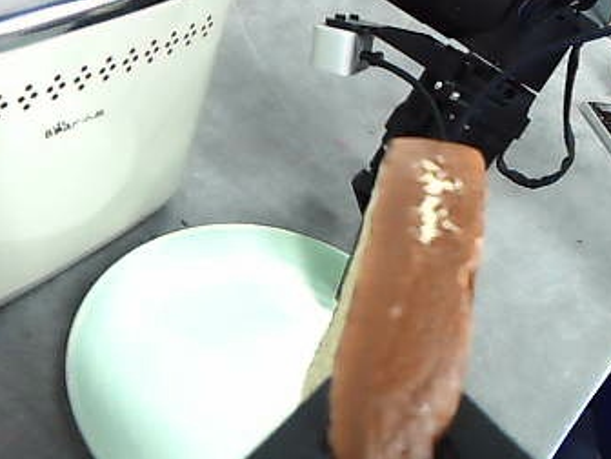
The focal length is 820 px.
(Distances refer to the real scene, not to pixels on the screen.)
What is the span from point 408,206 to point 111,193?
339 mm

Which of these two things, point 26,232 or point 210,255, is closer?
point 26,232

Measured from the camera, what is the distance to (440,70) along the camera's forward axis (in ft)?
1.417

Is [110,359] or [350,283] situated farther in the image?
[110,359]

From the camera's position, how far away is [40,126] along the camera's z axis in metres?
0.350

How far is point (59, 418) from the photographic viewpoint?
0.405 m

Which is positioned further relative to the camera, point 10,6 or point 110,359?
point 110,359

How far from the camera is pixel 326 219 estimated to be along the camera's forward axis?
1.840 feet

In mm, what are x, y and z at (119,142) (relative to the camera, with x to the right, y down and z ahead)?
(-88, -41, 406)

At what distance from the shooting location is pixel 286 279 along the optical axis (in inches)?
19.44

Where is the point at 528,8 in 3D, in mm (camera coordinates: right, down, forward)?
(111, -111, 405)

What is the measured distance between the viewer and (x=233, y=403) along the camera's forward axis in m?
0.428

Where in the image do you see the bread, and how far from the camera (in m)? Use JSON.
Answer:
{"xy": [410, 268], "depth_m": 0.108}

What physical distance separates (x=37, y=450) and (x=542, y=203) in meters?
0.425

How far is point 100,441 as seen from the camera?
38.5 cm

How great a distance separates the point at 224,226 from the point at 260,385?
9.9cm

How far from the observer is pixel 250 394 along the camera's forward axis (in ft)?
1.428

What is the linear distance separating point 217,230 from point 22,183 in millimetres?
138
